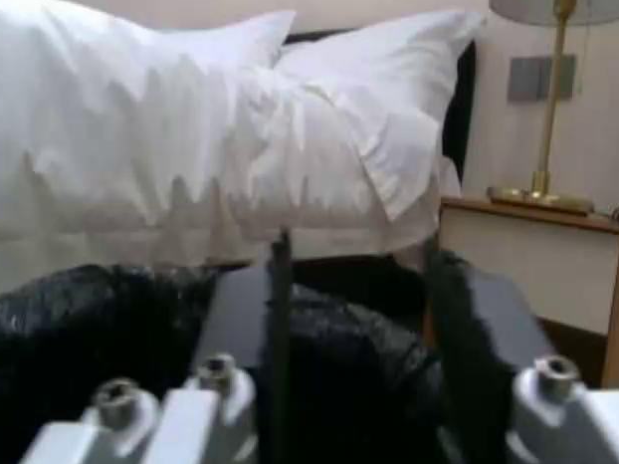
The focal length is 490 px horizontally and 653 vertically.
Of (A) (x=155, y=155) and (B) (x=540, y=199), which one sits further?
(B) (x=540, y=199)

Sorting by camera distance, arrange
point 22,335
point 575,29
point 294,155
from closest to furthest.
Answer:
point 22,335 < point 294,155 < point 575,29

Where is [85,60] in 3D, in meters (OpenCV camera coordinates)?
(-0.238, -0.136, 0.529)

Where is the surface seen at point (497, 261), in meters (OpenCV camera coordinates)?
(0.404, 0.048, 1.029)

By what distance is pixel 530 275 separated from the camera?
987 millimetres

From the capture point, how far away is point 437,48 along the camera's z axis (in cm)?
140.1

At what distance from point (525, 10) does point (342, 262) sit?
2.065 ft

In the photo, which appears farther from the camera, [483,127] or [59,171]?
[483,127]

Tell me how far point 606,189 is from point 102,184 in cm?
123.3

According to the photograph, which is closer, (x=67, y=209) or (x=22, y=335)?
(x=22, y=335)

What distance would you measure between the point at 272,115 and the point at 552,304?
2.076 feet

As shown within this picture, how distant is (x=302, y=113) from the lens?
0.85 meters

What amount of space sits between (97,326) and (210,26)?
2177 millimetres

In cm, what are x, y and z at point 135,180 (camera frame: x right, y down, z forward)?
(-19.9, -4.3, 56.5)

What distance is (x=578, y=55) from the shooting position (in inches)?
51.45

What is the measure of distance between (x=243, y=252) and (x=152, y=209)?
0.17 meters

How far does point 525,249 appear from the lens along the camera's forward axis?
0.99m

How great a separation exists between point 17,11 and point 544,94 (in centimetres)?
127.5

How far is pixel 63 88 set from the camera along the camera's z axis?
504 millimetres

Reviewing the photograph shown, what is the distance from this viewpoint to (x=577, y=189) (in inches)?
50.75

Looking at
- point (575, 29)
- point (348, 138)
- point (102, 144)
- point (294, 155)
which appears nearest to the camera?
point (102, 144)

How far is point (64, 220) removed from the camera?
50.4 cm

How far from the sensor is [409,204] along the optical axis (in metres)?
0.95
